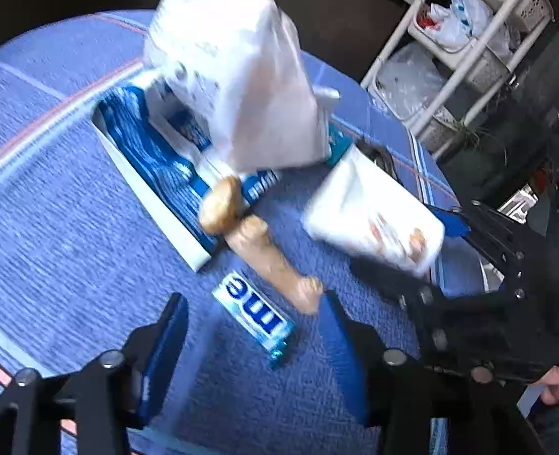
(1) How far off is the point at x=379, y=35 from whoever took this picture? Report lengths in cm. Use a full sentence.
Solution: The range from the camera to the point at x=379, y=35 is 105.4 cm.
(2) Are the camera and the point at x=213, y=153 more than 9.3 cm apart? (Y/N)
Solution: Y
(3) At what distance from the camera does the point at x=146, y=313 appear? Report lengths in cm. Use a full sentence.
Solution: From the viewpoint of this photo, the point at x=146, y=313 is 12.9 cm away.
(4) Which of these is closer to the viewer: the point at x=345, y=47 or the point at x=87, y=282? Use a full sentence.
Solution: Of the point at x=345, y=47 and the point at x=87, y=282, nearest the camera position is the point at x=87, y=282.
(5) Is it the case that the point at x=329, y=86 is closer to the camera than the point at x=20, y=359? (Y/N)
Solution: N
